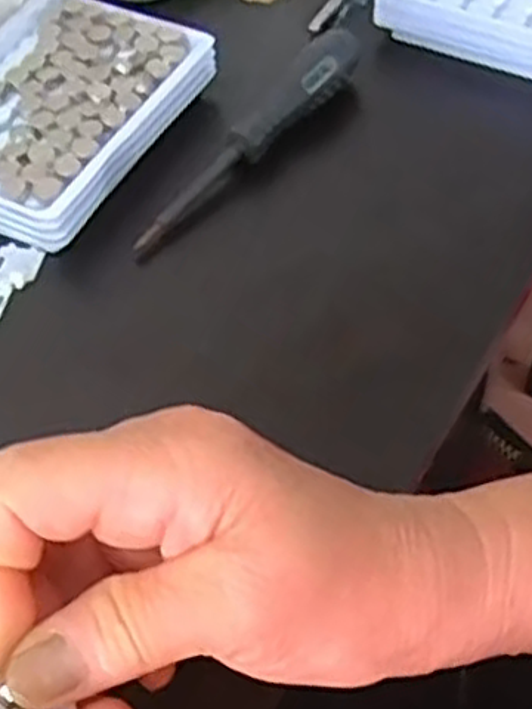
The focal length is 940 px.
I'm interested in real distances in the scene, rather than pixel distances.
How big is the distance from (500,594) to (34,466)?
4.79 inches

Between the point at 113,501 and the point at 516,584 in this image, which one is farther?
the point at 516,584

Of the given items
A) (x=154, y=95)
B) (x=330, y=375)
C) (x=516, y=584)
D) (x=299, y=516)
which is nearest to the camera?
(x=299, y=516)

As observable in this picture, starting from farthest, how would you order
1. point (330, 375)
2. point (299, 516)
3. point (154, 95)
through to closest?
point (154, 95) → point (330, 375) → point (299, 516)

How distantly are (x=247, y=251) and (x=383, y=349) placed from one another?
0.080 metres

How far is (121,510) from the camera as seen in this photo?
215mm

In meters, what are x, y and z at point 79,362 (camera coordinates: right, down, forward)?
(-0.074, 0.005, 0.375)

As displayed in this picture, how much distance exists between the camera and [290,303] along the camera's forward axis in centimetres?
38.9

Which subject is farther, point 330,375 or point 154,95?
point 154,95

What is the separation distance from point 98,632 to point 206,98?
12.67 inches

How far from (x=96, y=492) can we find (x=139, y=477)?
1.1cm

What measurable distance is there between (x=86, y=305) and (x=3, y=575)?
192 millimetres

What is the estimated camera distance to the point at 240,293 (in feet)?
1.297

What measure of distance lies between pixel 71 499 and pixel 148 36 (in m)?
0.297

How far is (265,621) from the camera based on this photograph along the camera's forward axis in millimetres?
207

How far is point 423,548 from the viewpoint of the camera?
0.229 metres

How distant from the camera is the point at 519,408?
1.208 metres

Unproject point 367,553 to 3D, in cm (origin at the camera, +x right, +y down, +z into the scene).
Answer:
(2.4, 4.8, 21.8)

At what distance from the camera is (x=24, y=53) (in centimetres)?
45.1

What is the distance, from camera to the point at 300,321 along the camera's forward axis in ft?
1.252

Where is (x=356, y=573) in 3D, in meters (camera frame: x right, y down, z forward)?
(0.021, 0.052, 0.215)

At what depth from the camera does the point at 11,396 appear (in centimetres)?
36.1
